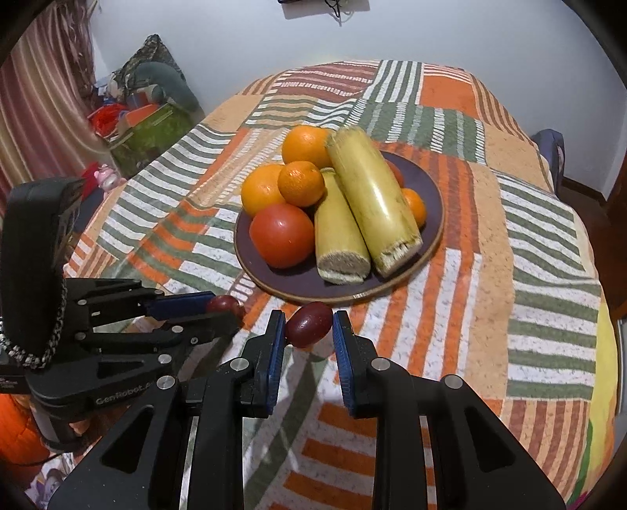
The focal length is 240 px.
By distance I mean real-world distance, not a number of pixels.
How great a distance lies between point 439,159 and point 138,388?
346mm

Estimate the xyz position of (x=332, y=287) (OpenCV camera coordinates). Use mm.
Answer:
(18, 19, 168)

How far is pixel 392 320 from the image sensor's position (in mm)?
147

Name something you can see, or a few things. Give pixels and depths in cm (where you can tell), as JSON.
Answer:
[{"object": "red tomato", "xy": [282, 235], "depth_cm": 16.8}, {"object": "dark red grape", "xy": [225, 303], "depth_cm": 16.2}, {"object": "curtain", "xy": [35, 118]}, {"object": "dark round plate", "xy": [431, 188], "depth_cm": 18.5}]

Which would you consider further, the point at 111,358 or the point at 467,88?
the point at 467,88

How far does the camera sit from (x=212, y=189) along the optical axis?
301mm

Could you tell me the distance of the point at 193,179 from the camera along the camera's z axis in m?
0.34

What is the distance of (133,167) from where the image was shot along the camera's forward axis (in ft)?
3.89

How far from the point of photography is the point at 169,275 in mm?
219

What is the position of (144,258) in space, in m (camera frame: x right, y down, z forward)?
(-0.189, -0.002, 0.238)

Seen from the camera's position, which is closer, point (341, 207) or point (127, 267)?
point (341, 207)

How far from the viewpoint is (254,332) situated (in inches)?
6.38

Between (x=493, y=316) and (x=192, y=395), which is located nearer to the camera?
(x=192, y=395)

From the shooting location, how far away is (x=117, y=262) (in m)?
0.23

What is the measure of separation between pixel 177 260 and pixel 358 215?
18.9 cm

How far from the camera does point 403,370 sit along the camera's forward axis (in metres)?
0.07

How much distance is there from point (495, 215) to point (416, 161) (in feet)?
0.39

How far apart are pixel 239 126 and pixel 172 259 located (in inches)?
11.29
